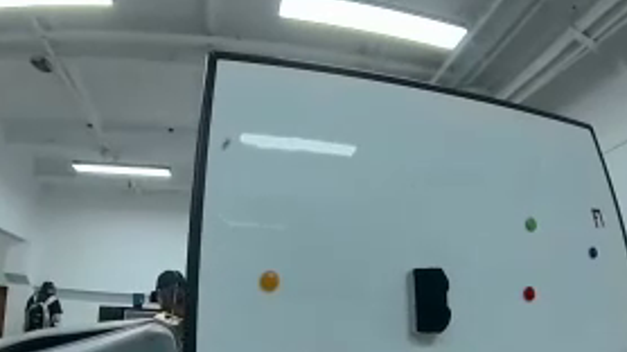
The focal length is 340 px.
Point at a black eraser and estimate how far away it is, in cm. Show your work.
Pixel: (429, 298)
Edge pixels: (429, 269), (432, 335)
Size in pixels = √((432 - 429)² + (335 - 269)²) = 66 px
Real size ≈ 11.5 cm
Distance = focal length × real size / size in pixels = 340 × 11.5 / 66 = 59.2 cm
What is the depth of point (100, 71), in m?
3.443
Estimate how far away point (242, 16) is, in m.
3.063
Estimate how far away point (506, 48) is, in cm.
280.7
